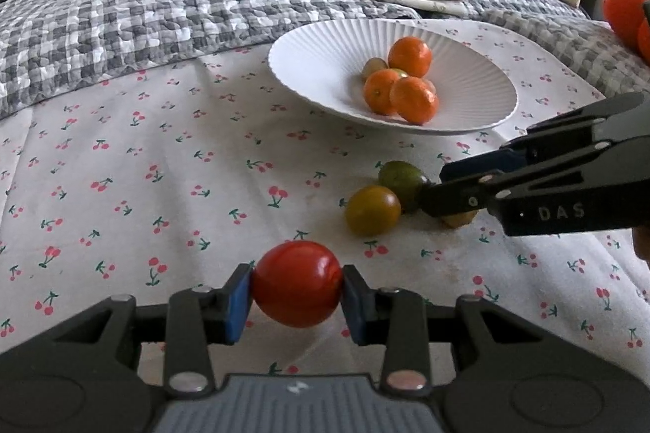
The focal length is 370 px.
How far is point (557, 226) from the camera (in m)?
0.122
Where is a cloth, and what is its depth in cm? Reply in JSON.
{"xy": [103, 170], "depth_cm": 24.8}
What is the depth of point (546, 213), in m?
0.125
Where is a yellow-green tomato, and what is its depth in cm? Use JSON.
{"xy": [373, 210], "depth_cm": 19.8}
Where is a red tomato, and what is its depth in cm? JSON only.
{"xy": [297, 283], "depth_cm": 12.8}
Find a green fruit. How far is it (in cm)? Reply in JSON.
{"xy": [403, 178], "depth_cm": 21.5}
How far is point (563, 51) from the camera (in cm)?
36.7
